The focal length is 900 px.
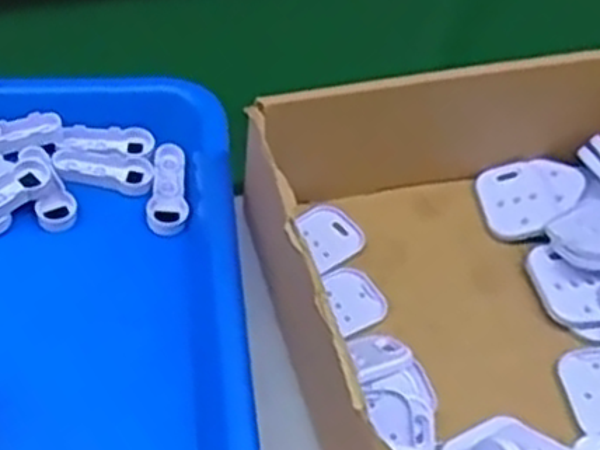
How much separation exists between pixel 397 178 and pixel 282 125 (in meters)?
0.08

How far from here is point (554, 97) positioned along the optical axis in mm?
440

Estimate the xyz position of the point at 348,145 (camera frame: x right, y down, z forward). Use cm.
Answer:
(1.9, -3.6, 42.1)

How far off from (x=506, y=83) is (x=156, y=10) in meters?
0.24

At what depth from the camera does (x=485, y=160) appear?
463 millimetres

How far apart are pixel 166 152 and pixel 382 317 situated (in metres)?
0.13

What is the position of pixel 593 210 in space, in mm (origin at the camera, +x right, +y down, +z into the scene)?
(125, -8, 451)

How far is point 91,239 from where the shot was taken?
41.8 cm

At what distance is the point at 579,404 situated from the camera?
40.6cm

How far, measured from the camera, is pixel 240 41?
1.949ft

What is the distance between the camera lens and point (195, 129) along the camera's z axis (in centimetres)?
44.6

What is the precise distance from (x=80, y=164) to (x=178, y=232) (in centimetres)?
6.2

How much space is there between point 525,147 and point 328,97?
11.5cm

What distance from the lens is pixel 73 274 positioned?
0.41 metres

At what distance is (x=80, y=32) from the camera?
1.815ft

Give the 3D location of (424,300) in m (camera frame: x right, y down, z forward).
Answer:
(0.051, 0.033, 0.428)

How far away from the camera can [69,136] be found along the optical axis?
0.44 metres

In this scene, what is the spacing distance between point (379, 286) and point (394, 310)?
0.01 metres
